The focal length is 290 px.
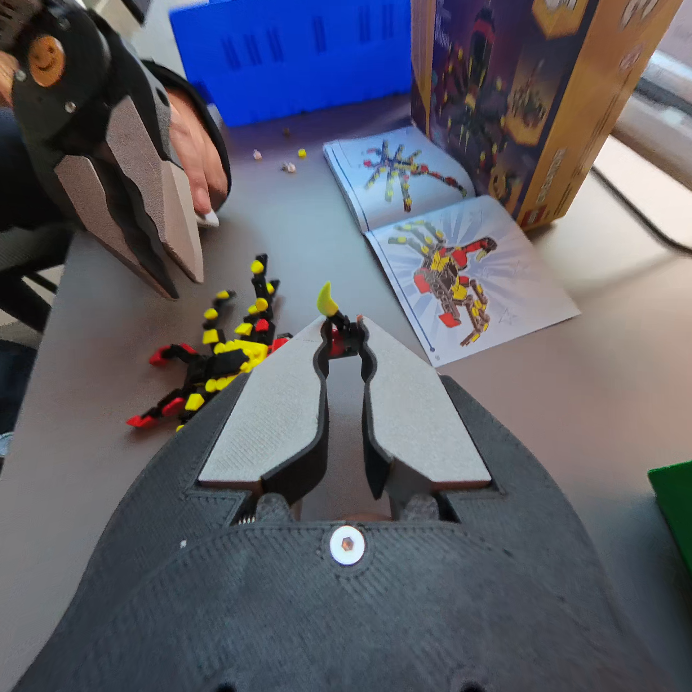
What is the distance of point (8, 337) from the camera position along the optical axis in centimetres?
46.9

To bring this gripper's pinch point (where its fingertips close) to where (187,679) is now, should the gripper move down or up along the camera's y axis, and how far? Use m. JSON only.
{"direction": "down", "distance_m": 0.056}

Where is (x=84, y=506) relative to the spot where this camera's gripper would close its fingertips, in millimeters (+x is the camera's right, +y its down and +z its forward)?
(-155, 109, 19)

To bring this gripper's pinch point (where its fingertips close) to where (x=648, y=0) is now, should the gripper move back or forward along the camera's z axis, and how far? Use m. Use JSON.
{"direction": "back", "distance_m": 0.031}

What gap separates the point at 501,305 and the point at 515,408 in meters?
0.07

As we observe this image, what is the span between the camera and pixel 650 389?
0.16 m

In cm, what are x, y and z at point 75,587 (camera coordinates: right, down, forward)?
(-14.3, 12.7, 15.3)

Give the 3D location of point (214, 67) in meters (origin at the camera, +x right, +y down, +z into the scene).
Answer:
(-0.139, -0.295, 0.307)

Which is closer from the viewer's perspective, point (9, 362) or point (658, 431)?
point (658, 431)

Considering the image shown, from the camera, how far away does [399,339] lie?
0.652 feet

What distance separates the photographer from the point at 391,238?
9.08 inches

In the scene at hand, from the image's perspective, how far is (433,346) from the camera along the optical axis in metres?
0.19

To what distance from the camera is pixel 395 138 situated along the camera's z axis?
0.993 feet

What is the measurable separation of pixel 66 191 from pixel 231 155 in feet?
0.69

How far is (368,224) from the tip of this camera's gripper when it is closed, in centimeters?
13.1

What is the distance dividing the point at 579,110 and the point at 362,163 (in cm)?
17.6

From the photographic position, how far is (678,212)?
21.4 cm

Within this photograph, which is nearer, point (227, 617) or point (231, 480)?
point (227, 617)

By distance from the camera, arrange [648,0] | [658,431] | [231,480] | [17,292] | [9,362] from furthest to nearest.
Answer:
[17,292], [9,362], [658,431], [648,0], [231,480]

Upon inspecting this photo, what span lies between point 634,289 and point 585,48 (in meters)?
0.14

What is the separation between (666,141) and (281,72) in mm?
348

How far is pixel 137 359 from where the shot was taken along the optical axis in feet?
0.71

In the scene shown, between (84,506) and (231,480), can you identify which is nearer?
(231,480)

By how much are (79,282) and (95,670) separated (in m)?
0.33

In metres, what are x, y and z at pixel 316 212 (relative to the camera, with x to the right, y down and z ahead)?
(-0.028, -0.125, 0.271)

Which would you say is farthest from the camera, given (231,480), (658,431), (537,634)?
(658,431)

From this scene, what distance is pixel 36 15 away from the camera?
0.16 meters
